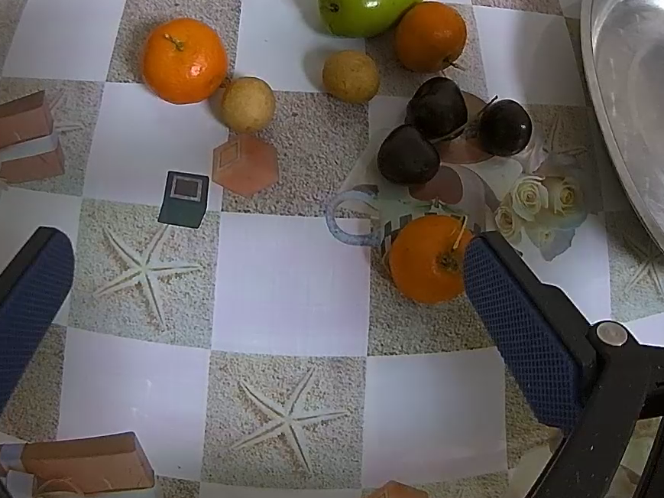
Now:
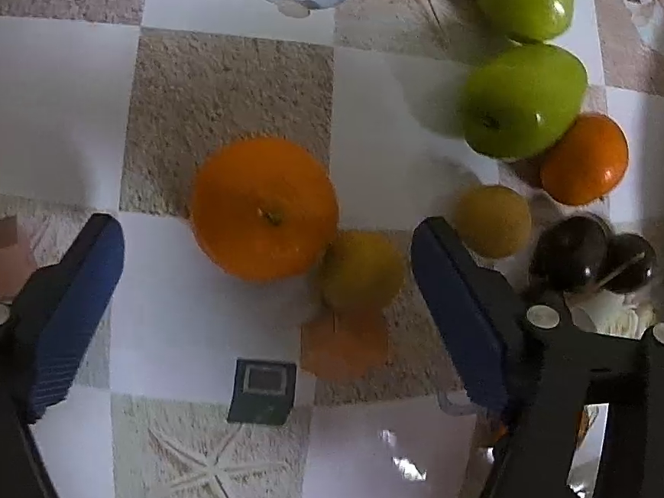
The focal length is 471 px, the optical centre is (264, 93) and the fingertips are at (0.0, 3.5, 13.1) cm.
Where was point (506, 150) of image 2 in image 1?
[353, 26]
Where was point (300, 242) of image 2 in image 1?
[197, 66]
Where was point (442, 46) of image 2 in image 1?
out of view
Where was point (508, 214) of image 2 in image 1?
[349, 60]
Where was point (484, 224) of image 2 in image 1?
[335, 71]
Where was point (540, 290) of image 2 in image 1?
[400, 131]
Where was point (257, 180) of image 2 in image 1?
[173, 31]
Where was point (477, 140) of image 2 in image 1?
[331, 23]
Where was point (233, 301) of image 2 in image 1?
[171, 131]
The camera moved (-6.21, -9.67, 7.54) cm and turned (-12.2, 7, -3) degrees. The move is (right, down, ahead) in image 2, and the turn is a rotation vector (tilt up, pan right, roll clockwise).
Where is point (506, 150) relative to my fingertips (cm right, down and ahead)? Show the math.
In image 1: (353, 26)
Lens distortion: large, but it mostly cancels out here
Corrected for the turn = (353, 26) rotated by (12.2, -7, 3) degrees = (304, -76)
Shift in y = -76 - 150 = -226 px
Pixels from centre = -76 - 93 = -169 px
Depth = (focal length * move down - pixels from centre * move ahead) / shift = (471 * (-9.67) - (-169) * 7.54) / (-226) = (-4554.57 - (-1274.26)) / (-226) = -3280.31 / (-226) = 14.5 cm
Right of the camera: about 8.3 cm
Down from the camera: about 1.9 cm
Offset = (right, down, depth) - fingertips = (8.3, 1.9, 14.5) - (0.0, 3.5, 13.1) = (8.3, -1.6, 1.4) cm
Is that point where the fingertips would close? no
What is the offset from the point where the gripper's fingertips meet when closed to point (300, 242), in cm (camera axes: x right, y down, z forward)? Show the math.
In image 1: (197, 66)
Lens distortion: small
Corrected for the turn = (197, 66) rotated by (12.2, -7, 3) degrees = (137, -45)
Shift in y = -45 - 242 = -287 px
Pixels from centre = -45 - 93 = -138 px
Depth = (focal length * move down - pixels from centre * move ahead) / shift = (471 * (-9.67) - (-138) * 7.54) / (-287) = (-4554.57 - (-1040.52)) / (-287) = -3514.05 / (-287) = 12.2 cm
Right of the camera: about 1.0 cm
Down from the camera: about 4.0 cm
Offset = (right, down, depth) - fingertips = (1.0, 4.0, 12.2) - (0.0, 3.5, 13.1) = (1.0, 0.5, -0.9) cm
Is that point where the fingertips would close? yes
